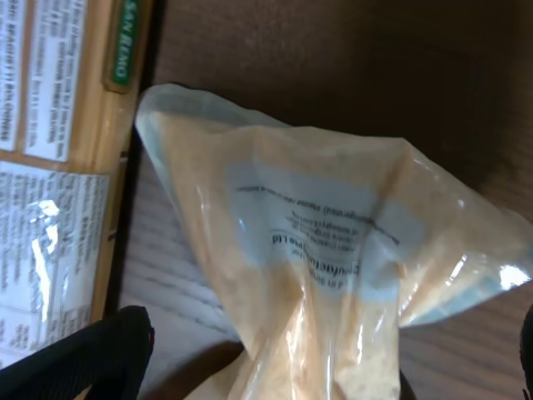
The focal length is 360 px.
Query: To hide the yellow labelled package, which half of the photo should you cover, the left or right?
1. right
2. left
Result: 2.
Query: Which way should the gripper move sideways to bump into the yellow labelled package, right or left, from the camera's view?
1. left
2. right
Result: 1.
